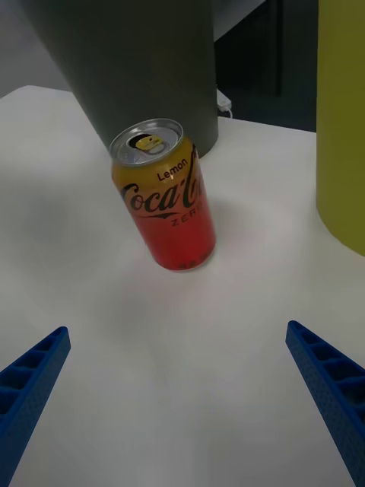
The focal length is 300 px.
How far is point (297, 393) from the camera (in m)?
0.20
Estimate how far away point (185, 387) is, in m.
0.23
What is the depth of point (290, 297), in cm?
25.2
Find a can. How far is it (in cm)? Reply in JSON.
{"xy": [163, 195], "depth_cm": 21.5}
